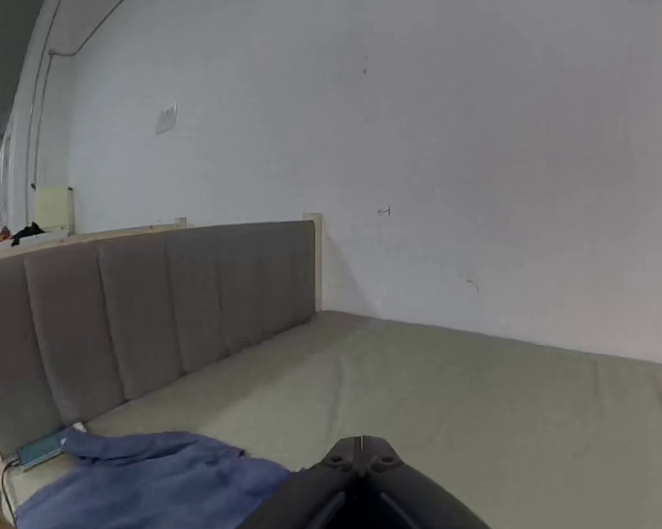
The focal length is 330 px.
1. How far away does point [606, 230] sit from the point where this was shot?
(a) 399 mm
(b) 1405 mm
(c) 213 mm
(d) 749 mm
d
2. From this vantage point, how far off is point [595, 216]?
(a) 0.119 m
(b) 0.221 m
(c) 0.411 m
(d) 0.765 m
d
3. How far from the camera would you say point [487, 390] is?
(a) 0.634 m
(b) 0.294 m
a
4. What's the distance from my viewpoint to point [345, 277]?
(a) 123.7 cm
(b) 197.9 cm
a
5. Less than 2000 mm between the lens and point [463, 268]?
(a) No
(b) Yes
b
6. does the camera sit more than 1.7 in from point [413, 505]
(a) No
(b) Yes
b
